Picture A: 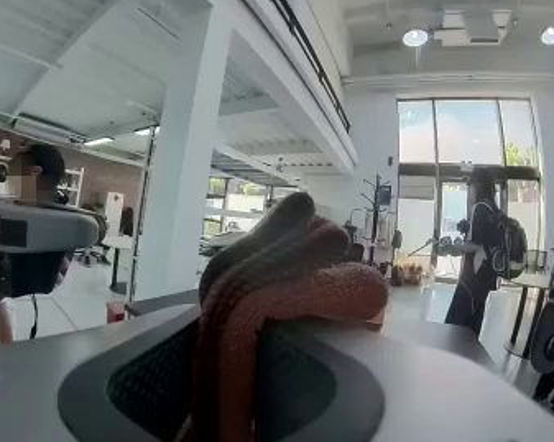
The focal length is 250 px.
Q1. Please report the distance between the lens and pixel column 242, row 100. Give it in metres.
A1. 2.99 m

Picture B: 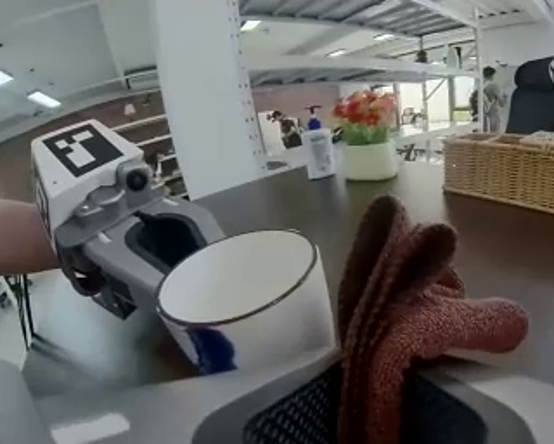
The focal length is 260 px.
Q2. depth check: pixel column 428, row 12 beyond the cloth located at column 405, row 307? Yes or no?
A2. yes

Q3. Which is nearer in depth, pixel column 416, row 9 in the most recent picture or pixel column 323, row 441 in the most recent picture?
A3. pixel column 323, row 441 in the most recent picture

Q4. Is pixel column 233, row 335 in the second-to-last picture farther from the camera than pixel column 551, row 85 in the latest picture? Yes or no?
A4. no

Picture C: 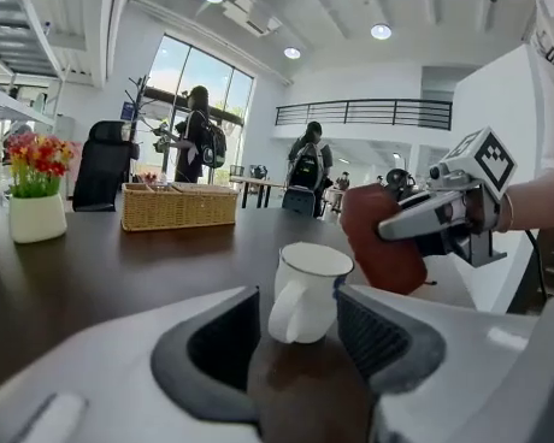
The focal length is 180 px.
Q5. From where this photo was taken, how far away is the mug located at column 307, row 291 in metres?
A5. 0.16 m

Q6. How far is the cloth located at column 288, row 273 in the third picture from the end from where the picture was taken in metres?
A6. 0.09 m

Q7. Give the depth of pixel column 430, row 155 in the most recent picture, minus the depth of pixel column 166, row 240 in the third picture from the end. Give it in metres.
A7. 2.25 m

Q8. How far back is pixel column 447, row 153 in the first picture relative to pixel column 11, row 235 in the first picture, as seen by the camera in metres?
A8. 5.09 m

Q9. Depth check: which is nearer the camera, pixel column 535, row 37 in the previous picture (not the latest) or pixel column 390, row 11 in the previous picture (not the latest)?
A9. pixel column 390, row 11 in the previous picture (not the latest)

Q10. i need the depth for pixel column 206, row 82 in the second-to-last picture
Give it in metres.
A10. 0.81 m

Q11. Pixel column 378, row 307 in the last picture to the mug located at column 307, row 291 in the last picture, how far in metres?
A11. 0.09 m

